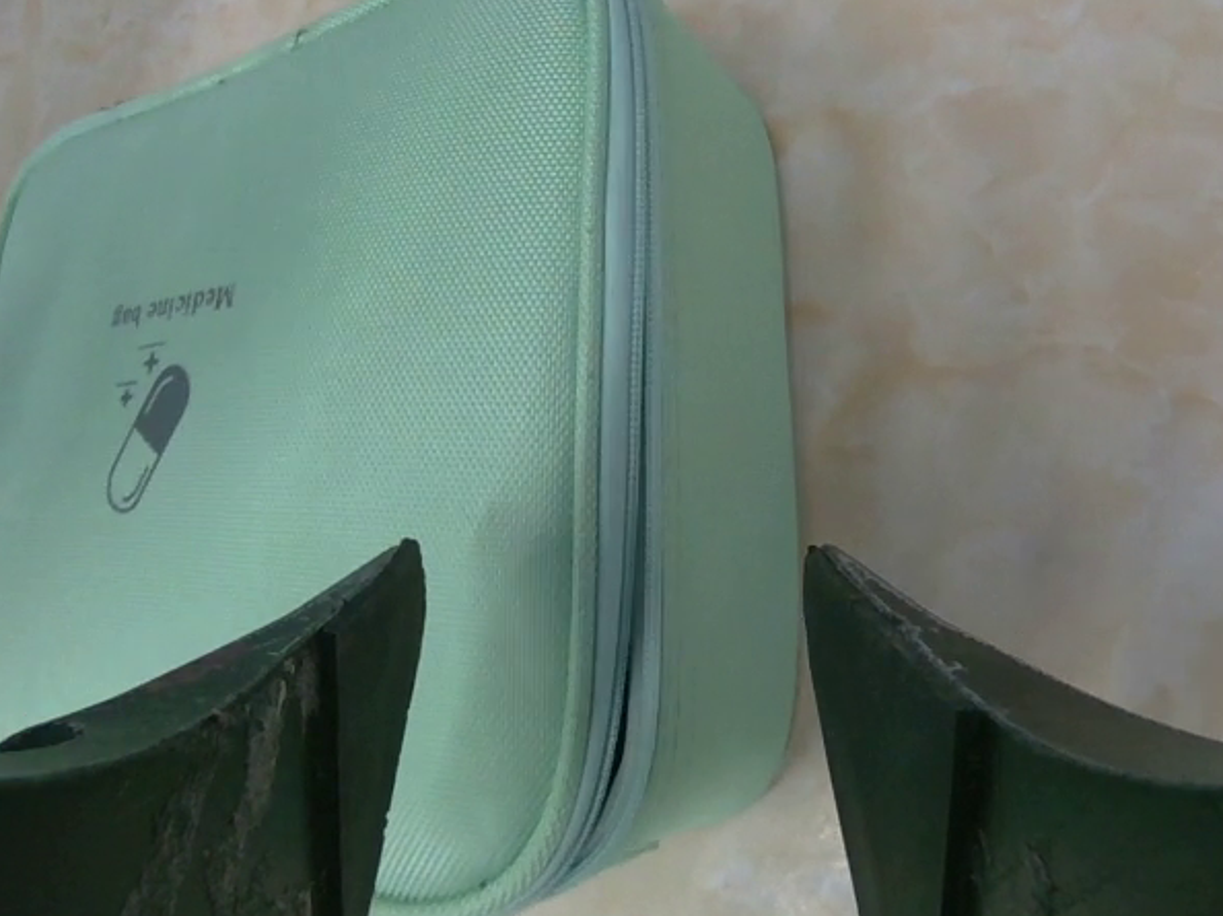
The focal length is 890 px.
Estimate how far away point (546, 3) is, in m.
0.192
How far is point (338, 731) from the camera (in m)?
0.104
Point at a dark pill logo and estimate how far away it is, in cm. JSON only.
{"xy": [165, 400], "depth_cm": 22.4}
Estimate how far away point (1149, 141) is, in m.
0.214
